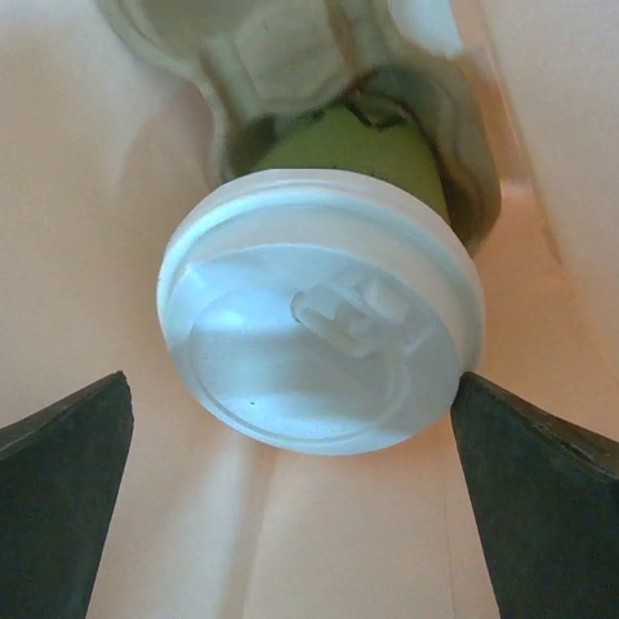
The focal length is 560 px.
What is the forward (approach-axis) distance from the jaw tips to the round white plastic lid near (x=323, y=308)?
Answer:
Approximately 0.7 cm
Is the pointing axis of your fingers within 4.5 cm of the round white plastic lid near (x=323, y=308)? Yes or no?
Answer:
Yes
